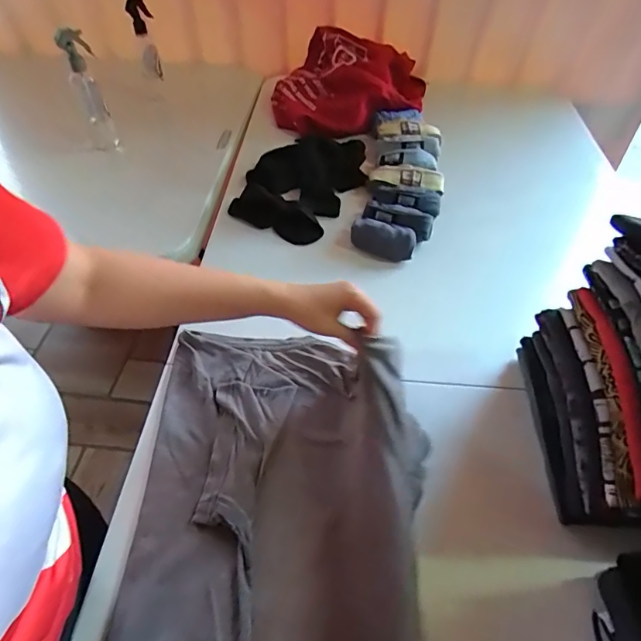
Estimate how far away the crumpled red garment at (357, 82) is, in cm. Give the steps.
Edges: (275, 84), (426, 84)
Actual size ≈ 32.7 cm
Apparent size = 426 - 275 = 151 px
Focal length ≈ 460 px
Distance from the camera = focal length * actual size / apparent size = 460 * 32.7 / 151 = 99.6 cm
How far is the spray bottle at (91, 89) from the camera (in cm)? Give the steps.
Edges: (66, 27), (111, 149)
Actual size ≈ 24.2 cm
Apparent size = sqrt((111 - 66)^2 + (149 - 27)^2) = 130 px
Distance from the camera = focal length * actual size / apparent size = 460 * 24.2 / 130 = 85.6 cm
